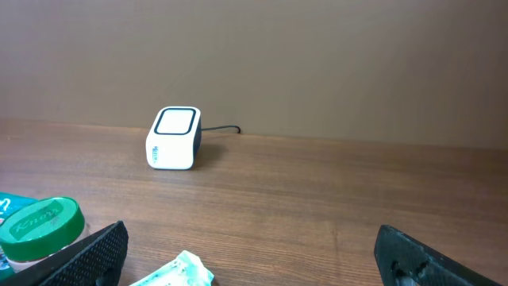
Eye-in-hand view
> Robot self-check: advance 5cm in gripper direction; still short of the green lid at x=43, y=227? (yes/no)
yes
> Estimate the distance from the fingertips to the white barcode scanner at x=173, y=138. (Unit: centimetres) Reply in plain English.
The Euclidean distance from the gripper fingertips to the white barcode scanner at x=173, y=138 is 41.3cm.
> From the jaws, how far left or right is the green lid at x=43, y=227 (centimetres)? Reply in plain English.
The horizontal offset in the image from the tool tip to the green lid at x=43, y=227 is 19.7cm left.
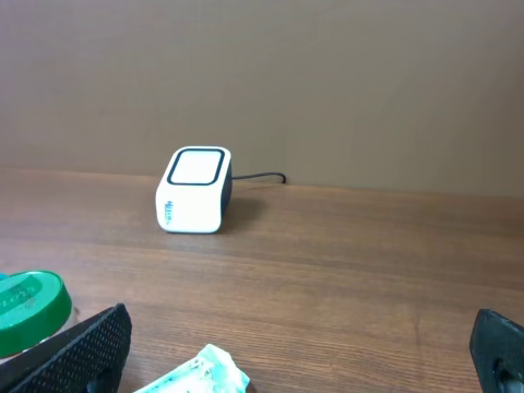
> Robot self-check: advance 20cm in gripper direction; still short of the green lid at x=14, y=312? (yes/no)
no
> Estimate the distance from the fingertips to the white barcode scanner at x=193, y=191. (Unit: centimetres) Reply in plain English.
The Euclidean distance from the gripper fingertips to the white barcode scanner at x=193, y=191 is 41.2cm.
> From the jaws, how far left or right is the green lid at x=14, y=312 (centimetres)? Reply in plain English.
The horizontal offset in the image from the tool tip to the green lid at x=14, y=312 is 19.7cm left.
